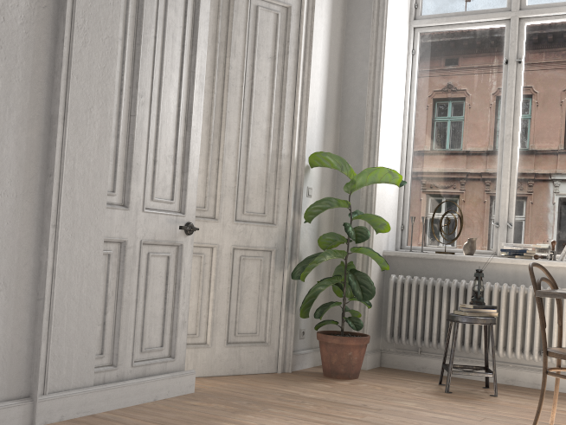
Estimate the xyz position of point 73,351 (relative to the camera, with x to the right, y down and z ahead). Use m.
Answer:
(-1.04, 0.69, 3.83)

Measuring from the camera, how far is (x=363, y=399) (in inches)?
187

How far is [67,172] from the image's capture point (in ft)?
12.3

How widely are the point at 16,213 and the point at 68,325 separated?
0.64m

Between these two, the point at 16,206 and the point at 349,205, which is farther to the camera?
the point at 349,205

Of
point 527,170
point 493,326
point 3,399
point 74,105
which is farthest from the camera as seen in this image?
point 527,170

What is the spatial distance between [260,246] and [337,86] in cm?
157

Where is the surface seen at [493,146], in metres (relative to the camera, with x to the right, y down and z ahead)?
(1.68, -0.53, 6.10)

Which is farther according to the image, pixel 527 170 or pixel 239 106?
pixel 527 170

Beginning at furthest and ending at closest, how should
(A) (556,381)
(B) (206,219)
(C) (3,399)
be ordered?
(B) (206,219) → (A) (556,381) → (C) (3,399)

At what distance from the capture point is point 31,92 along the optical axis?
3.56 meters

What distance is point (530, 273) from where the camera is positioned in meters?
4.13

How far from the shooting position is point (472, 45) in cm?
625

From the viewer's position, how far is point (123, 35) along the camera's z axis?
4.12 metres

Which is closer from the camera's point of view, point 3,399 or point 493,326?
point 3,399

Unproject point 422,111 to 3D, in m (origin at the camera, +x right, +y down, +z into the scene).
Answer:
(1.17, -0.85, 6.43)

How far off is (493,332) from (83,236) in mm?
3158

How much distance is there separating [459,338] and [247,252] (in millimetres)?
1729

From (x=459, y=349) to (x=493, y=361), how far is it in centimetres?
57

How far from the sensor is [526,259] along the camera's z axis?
561cm

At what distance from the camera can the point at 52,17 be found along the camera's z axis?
3.65m

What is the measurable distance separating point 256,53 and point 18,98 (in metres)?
2.28

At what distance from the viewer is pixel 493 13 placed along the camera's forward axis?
6136mm
